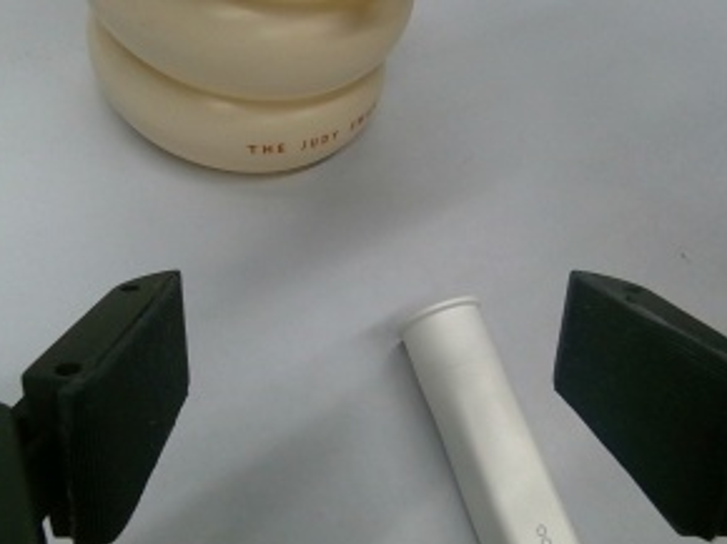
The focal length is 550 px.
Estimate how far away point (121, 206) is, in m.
0.176
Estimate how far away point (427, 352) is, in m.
0.157
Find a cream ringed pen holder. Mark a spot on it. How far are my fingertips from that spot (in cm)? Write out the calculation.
Where the fingertips would meet: pixel (384, 310), depth ≈ 11.2 cm
Cream ringed pen holder: pixel (241, 81), depth ≈ 14.8 cm
Forward = object depth - fingertip depth = 14.8 - 11.2 = 3.6 cm
Right of the fingertips ≈ -3.6 cm
Down from the fingertips ≈ -6.2 cm
Total distance = √(forward² + right² + down²) = √(3.6² + (-3.6)² + (-6.2)²) = 8.0 cm
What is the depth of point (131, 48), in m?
0.150
